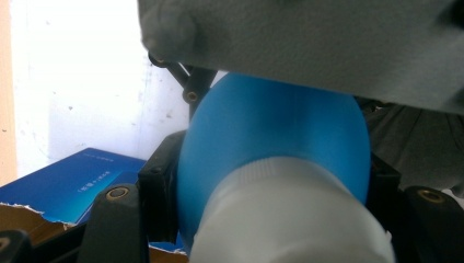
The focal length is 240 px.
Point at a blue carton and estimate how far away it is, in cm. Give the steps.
Position in the image: (70, 181)
Endpoints: (32, 209), (140, 160)
Size in the image = √((140 − 32)² + (209 − 160)²) = 119 px
Real size ≈ 15.2 cm
Distance = focal length × real size ÷ size in the image = 240 × 15.2 ÷ 119 = 30.7 cm
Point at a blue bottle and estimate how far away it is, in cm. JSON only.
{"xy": [274, 136], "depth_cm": 6.8}
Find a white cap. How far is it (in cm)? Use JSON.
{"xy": [290, 218], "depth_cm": 4.5}
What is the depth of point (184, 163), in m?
0.080
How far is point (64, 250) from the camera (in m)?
0.063
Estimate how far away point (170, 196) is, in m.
0.078
